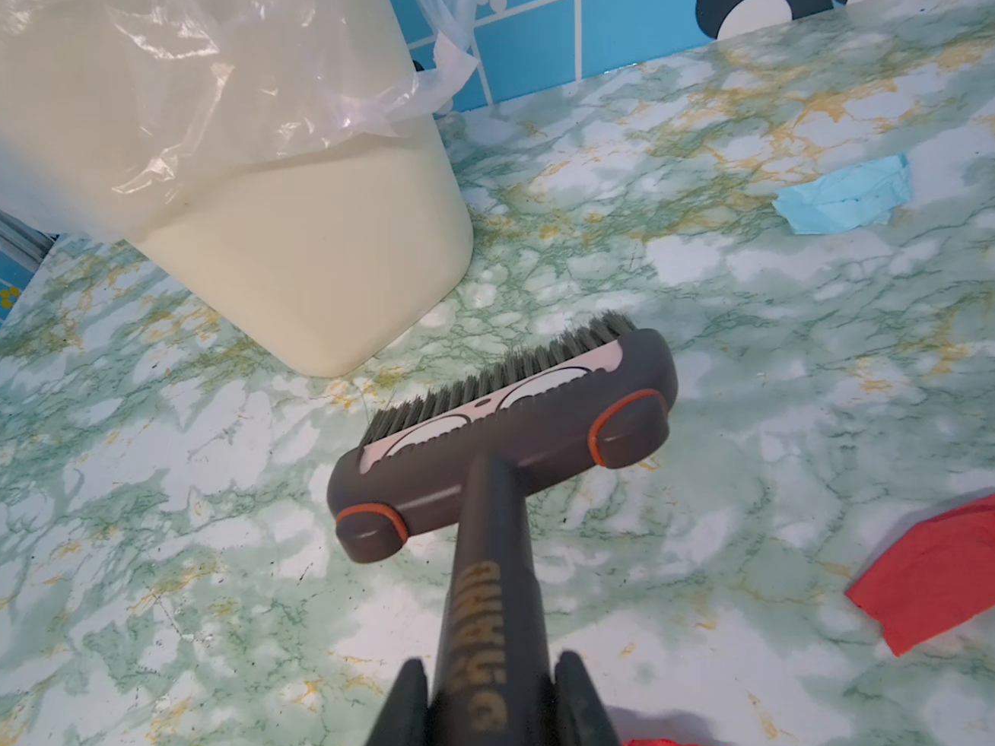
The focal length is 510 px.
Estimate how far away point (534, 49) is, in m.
0.458
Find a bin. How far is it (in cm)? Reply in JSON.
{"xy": [302, 226], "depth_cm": 28.8}
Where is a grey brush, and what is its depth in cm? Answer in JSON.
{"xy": [500, 431], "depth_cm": 15.6}
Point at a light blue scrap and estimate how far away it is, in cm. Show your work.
Location: (840, 199)
Opposite edges: (838, 170), (852, 229)
Size in pixels = √((852 − 838)² + (229 − 170)²) = 61 px
Actual size ≈ 3.7 cm
Distance = focal length × actual size ÷ size in pixels = 510 × 3.7 ÷ 61 = 30.9 cm
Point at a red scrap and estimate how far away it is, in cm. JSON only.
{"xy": [975, 566], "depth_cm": 21.0}
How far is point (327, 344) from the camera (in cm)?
36.0
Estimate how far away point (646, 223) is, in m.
0.367
